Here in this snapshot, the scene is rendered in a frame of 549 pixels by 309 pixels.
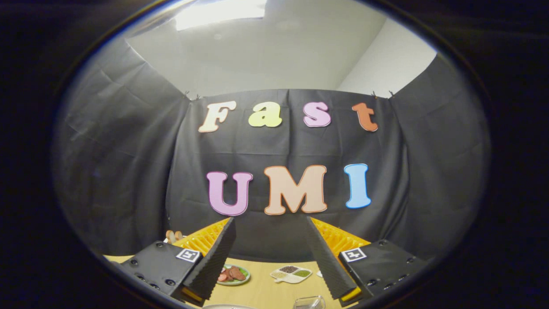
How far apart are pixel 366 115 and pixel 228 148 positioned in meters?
1.19

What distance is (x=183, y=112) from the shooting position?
1.19 m

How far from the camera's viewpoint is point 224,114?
1127 mm

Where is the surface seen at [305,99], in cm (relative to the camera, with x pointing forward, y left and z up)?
(115.8, -26.2, 54.5)

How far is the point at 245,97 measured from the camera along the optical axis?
1216mm

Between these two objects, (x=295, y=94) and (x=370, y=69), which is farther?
(x=370, y=69)

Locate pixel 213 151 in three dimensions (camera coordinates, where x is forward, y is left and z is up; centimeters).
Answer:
(98.2, 43.6, 3.1)

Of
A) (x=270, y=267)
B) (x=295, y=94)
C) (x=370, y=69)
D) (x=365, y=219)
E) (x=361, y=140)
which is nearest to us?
(x=270, y=267)

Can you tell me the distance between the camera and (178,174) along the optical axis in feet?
2.99

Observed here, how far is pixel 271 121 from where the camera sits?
3.473ft

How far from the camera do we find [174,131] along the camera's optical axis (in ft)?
3.42

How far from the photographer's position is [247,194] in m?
0.84

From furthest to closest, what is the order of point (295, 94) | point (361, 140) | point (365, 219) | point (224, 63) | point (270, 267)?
point (224, 63) → point (295, 94) → point (361, 140) → point (365, 219) → point (270, 267)

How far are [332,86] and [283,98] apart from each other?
295.7cm

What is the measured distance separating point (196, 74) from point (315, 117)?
2.97 m

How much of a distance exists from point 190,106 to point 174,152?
1.974ft

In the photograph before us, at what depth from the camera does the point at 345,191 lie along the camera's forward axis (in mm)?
791

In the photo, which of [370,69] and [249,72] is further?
[249,72]

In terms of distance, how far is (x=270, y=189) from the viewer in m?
0.84

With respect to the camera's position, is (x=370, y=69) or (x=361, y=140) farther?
(x=370, y=69)

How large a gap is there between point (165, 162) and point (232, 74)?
2.74 m

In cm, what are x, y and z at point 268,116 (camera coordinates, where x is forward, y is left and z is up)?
(108.1, 4.4, 33.4)

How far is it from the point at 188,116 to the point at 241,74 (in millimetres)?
2245
